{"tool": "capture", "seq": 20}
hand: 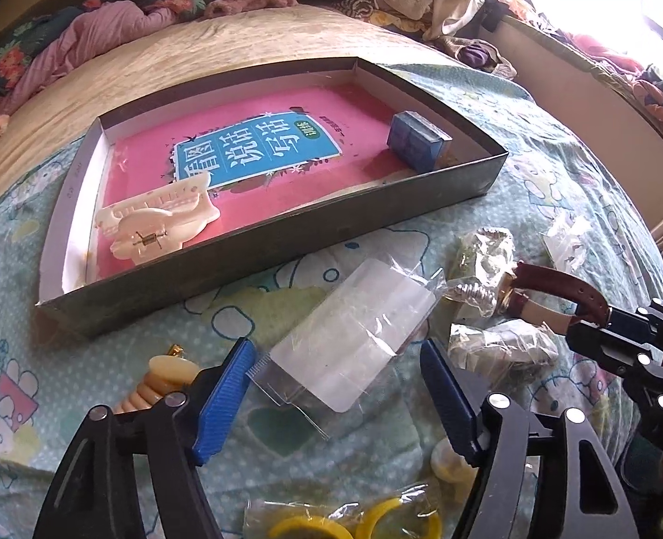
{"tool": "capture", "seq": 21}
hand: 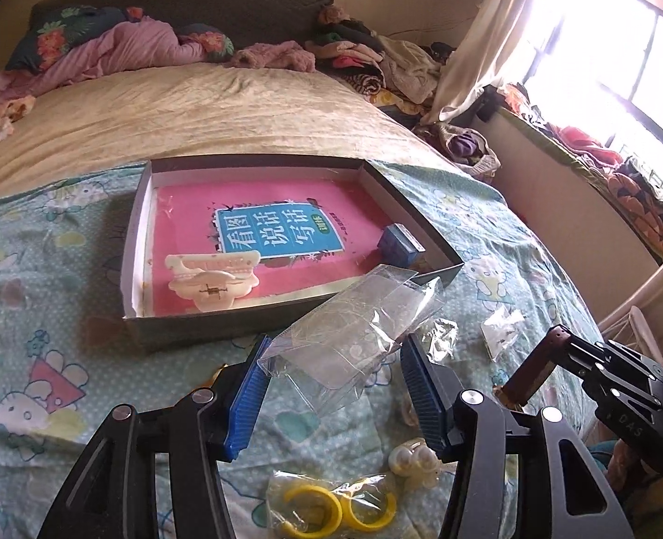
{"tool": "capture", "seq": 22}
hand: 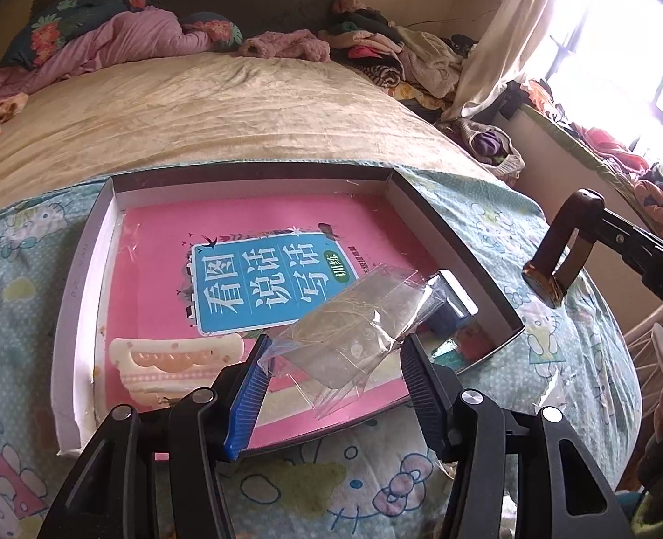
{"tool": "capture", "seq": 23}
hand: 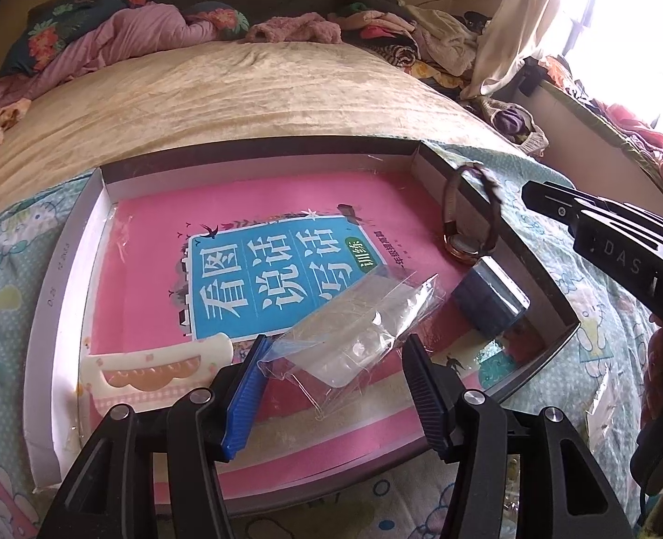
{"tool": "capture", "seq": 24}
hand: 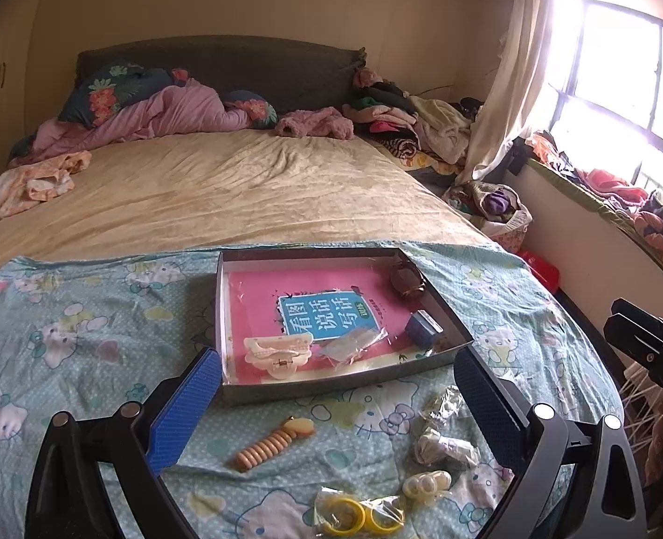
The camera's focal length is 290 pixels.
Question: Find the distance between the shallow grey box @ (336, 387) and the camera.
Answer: Close to 27.3 centimetres.

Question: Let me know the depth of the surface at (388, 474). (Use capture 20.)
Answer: 9.8 centimetres from the camera.

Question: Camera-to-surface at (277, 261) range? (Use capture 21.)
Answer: 25.9 centimetres.

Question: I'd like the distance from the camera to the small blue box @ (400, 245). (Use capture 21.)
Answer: Maybe 28.1 centimetres.

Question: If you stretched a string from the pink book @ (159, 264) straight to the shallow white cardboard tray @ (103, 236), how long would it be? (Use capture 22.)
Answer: About 5.8 centimetres, straight-line.

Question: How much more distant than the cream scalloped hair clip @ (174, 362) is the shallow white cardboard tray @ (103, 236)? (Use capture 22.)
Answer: Something like 5.4 centimetres.

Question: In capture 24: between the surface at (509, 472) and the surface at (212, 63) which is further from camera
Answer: The surface at (212, 63) is the farther one.

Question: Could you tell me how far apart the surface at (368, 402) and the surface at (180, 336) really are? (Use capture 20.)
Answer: Looks like 9.0 centimetres.

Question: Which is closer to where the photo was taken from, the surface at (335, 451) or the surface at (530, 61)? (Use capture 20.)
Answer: The surface at (335, 451) is in front.

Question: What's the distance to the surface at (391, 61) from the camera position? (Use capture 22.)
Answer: Maybe 121.4 centimetres.

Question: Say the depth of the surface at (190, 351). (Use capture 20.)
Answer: That's 11.6 centimetres.

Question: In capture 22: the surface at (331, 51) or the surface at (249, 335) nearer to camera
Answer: Should be the surface at (249, 335).

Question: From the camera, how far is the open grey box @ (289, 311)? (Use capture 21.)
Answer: The open grey box @ (289, 311) sits about 19.3 centimetres away.

